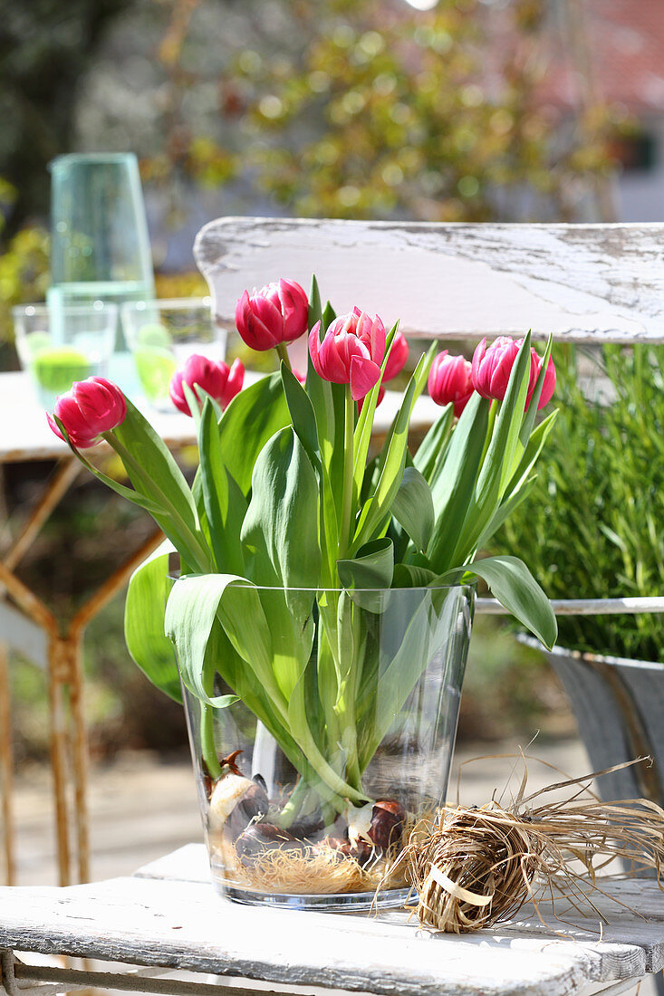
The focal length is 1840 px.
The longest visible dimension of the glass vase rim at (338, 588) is 8.0 in.
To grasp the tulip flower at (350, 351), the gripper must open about 1.8 in.
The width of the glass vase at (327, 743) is 7.1 in.
